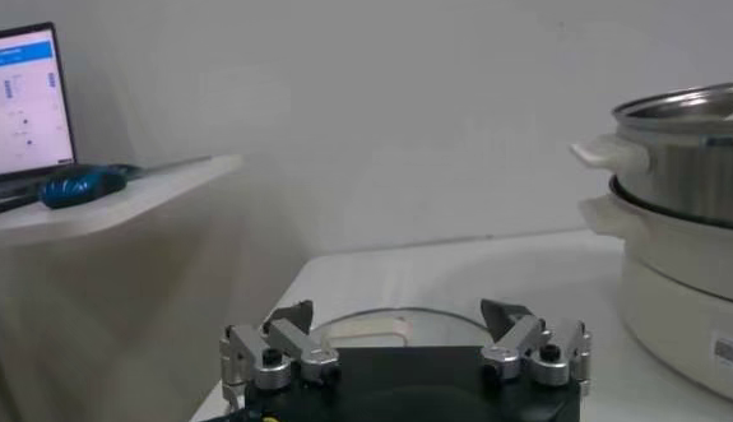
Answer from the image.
- Of pixel (527, 103) and pixel (319, 182), which has the smaller depth?
- pixel (527, 103)
- What's the z-distance of pixel (451, 77) from the camera?
- 65.9 centimeters
- Is pixel (208, 235) further away from the camera than pixel (732, 165)? Yes or no?
- yes
- is pixel (17, 290) further away than 50 centimeters from cam
Yes or no?
- yes
- Taking depth into account, what's the distance between pixel (451, 77) and pixel (17, 290)?
- 103.3 centimeters
- how far away is pixel (203, 21) from pixel (527, 103)
- 55.1 centimeters
- From the camera, how far is pixel (203, 21)?
- 70.5 centimeters
